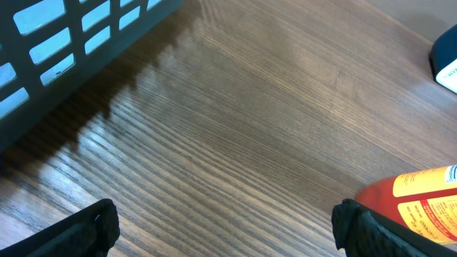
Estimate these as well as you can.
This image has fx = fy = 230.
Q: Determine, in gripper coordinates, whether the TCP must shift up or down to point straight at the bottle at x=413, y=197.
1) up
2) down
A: 2
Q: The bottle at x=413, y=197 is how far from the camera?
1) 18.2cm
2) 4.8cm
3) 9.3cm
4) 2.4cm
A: 1
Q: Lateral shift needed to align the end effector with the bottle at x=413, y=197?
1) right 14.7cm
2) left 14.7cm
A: 1
